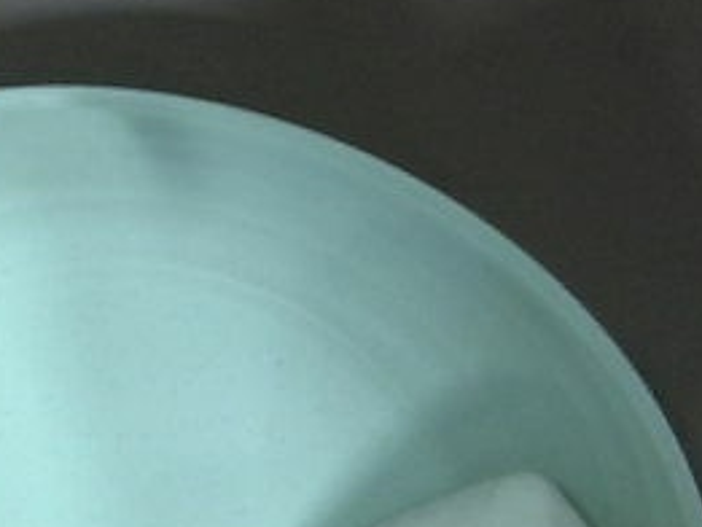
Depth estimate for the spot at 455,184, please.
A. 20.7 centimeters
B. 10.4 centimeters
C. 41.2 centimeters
A.

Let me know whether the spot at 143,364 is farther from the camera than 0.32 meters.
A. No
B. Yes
A.

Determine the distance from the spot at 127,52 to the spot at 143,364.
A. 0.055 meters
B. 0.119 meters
A.

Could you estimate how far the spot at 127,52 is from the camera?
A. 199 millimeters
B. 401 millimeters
A.

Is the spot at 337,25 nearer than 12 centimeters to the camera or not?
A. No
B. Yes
A.

